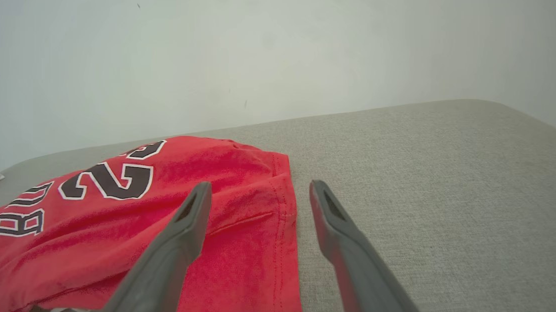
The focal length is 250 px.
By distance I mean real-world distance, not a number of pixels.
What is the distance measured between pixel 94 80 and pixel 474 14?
0.883 metres

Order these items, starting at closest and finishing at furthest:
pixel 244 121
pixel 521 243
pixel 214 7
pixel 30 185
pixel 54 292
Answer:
pixel 54 292 → pixel 521 243 → pixel 30 185 → pixel 214 7 → pixel 244 121

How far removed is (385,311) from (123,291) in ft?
0.216

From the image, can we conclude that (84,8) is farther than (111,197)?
Yes

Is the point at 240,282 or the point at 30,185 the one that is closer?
the point at 240,282

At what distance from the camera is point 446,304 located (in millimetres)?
148

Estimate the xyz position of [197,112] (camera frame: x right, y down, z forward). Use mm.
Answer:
(-212, -113, 651)

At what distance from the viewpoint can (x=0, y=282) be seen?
160mm

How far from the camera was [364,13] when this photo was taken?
53.8 cm

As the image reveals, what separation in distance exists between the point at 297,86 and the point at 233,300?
20.72 inches

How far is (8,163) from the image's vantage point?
748mm

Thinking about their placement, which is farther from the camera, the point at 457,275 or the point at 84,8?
the point at 84,8

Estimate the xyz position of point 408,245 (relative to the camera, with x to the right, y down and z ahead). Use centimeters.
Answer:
(10.2, 7.0, 18.5)

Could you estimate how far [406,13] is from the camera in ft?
1.752

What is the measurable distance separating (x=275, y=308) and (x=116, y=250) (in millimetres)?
125

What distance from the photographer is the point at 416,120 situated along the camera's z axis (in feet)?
1.251

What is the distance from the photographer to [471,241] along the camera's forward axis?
18.2cm

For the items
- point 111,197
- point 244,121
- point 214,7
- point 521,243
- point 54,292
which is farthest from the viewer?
point 244,121

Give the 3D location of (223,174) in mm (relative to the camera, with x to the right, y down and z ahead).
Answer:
(-57, 20, 252)

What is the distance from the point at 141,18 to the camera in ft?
1.831

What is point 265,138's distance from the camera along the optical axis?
392 mm

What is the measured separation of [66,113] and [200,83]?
0.410m

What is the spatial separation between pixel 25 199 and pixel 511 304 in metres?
0.412
